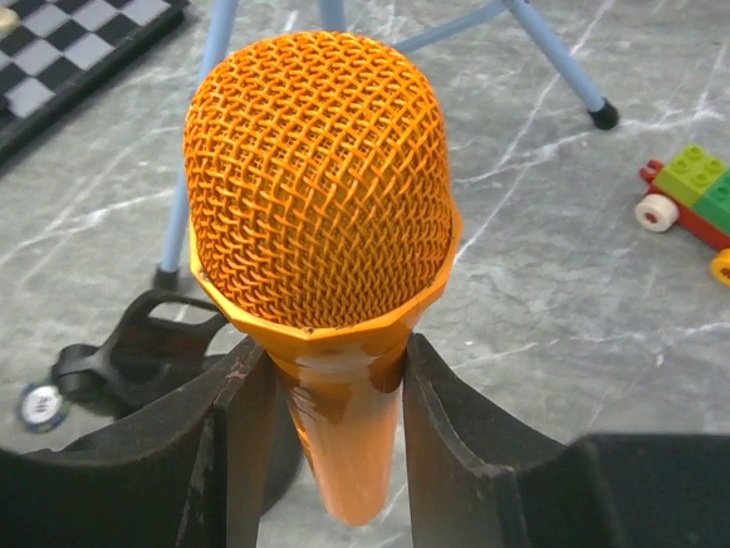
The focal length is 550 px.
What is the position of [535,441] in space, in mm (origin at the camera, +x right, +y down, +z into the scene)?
(24, 23, 75)

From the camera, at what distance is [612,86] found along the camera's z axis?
0.477 meters

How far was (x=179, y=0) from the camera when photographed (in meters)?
0.536

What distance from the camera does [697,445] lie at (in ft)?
0.110

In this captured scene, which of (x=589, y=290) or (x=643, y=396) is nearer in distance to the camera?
(x=643, y=396)

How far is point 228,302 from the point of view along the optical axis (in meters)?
0.097

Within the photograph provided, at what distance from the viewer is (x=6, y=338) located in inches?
16.30

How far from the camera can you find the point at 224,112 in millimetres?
86

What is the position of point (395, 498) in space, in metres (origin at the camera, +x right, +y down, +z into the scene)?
(0.019, 0.143, 0.347)

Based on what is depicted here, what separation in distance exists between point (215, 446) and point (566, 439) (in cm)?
32.4

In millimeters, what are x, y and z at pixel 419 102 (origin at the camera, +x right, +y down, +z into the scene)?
(9, -28, 89)

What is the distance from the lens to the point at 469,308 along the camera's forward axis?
399 millimetres

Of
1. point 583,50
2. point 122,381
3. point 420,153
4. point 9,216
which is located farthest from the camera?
point 583,50

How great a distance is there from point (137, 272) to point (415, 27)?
0.342 metres

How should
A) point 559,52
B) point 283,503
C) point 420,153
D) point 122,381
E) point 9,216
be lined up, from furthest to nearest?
point 9,216, point 559,52, point 283,503, point 122,381, point 420,153

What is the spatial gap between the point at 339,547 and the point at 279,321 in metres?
0.292

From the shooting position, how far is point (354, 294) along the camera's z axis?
9.2 cm

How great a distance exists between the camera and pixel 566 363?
377 mm

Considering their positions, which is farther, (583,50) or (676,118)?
(583,50)

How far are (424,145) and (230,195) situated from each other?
32 mm

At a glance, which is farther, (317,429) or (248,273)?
(317,429)
